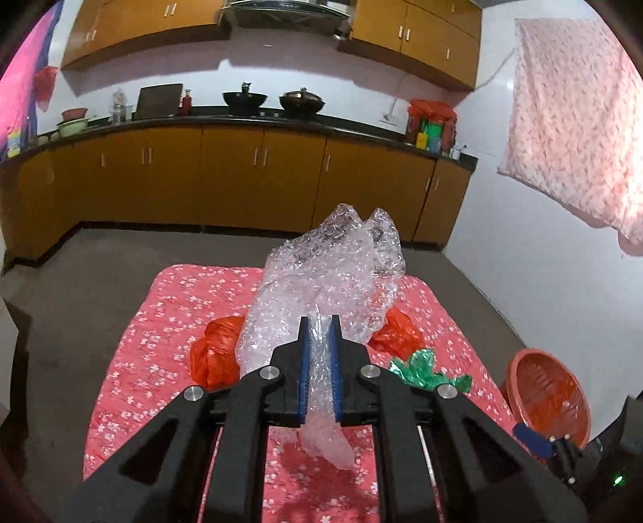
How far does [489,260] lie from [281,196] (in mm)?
1479

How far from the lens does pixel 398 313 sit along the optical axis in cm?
33.9

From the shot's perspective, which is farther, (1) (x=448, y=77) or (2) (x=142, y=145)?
(1) (x=448, y=77)

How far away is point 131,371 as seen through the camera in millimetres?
217

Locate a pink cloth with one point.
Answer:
(575,121)

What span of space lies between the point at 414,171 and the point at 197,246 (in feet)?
4.97

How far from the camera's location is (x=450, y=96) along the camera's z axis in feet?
5.58

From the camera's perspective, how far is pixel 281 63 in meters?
1.45

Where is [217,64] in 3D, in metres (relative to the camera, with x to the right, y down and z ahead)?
(-0.808, -1.526, 1.341)

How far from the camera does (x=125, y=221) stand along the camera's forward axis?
134.9 centimetres

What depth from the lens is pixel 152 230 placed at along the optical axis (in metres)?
1.50

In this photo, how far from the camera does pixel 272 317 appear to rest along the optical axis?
0.13 meters

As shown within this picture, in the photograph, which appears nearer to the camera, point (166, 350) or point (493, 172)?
point (166, 350)

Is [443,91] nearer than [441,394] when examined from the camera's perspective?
No

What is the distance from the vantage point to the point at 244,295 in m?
0.39

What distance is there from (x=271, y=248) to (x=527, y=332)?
171.5cm

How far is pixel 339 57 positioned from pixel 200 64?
111.5cm

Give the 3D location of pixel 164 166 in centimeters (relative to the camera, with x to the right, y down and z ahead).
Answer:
(-98.1, -58.9, 124.0)
